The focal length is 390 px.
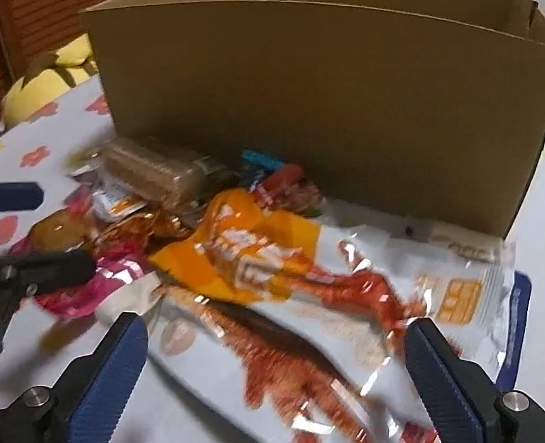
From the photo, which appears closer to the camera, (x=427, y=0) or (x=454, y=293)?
(x=454, y=293)

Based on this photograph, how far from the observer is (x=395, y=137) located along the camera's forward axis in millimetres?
192

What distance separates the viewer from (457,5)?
307mm

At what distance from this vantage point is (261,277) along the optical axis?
173 millimetres

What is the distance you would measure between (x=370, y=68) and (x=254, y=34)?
0.063m

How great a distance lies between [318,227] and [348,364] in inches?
2.82

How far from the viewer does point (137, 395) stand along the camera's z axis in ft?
0.517

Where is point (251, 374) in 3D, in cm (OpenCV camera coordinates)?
(-0.8, 6.0, 14.4)

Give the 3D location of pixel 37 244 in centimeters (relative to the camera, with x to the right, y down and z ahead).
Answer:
(-13.3, 1.4, 19.2)

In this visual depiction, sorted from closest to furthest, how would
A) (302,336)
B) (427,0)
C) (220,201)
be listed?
(302,336) → (220,201) → (427,0)

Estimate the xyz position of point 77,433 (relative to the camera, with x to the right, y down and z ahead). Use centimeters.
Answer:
(-4.1, 4.5, 6.6)

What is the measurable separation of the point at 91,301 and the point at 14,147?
268 mm

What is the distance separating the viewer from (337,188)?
237 mm

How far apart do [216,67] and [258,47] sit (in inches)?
1.32

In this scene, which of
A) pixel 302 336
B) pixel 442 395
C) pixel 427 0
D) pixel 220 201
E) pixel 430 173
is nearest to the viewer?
pixel 442 395

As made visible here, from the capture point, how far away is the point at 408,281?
0.157m

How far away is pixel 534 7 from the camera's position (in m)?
0.197

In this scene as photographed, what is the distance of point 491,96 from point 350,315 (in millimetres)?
117

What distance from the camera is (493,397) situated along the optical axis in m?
0.072

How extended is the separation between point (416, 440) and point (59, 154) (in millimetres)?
351

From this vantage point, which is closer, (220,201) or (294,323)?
(294,323)

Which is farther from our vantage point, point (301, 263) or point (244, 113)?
point (244, 113)

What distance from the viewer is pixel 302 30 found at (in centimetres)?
17.4
